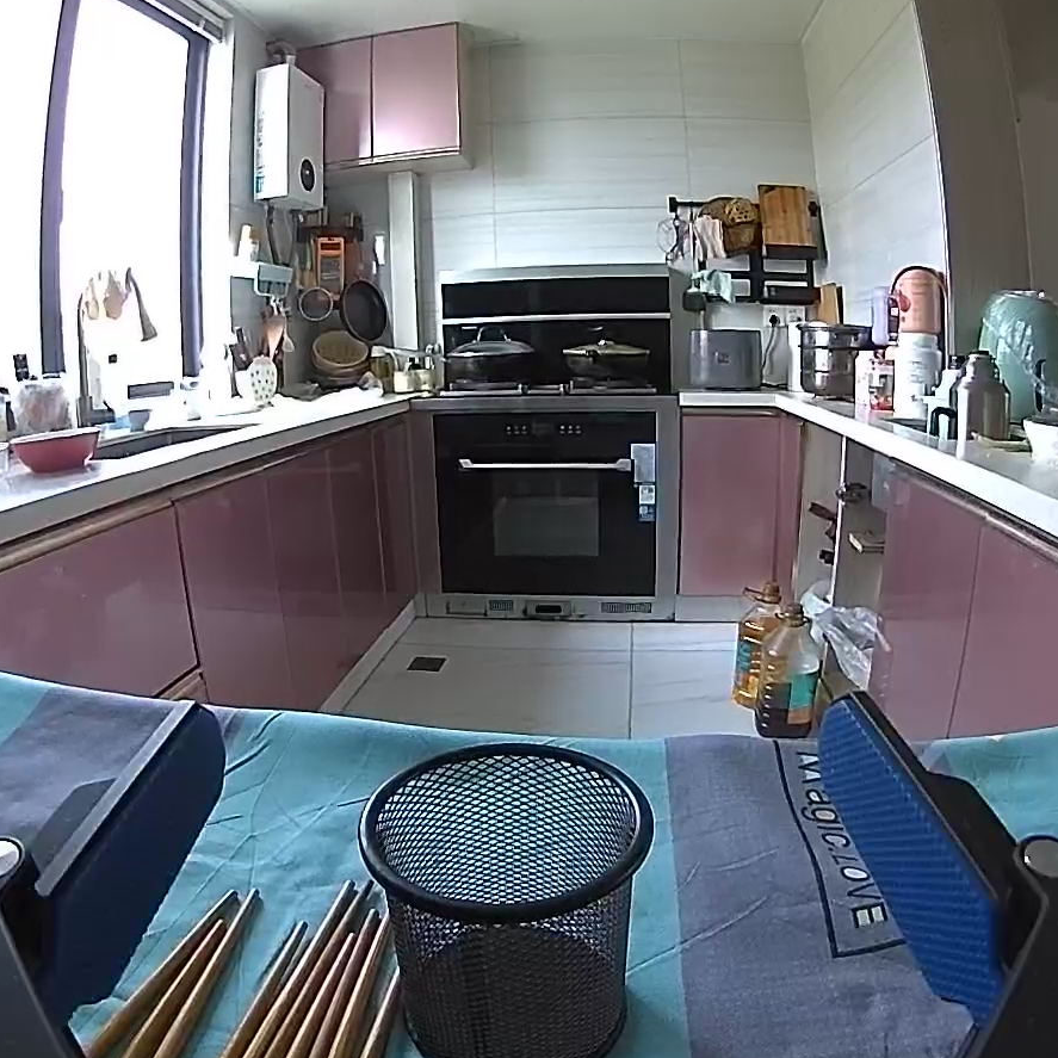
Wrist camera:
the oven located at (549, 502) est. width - 81.8 cm
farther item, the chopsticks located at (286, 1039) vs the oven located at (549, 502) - the oven
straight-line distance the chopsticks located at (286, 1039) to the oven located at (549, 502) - 229.0 cm
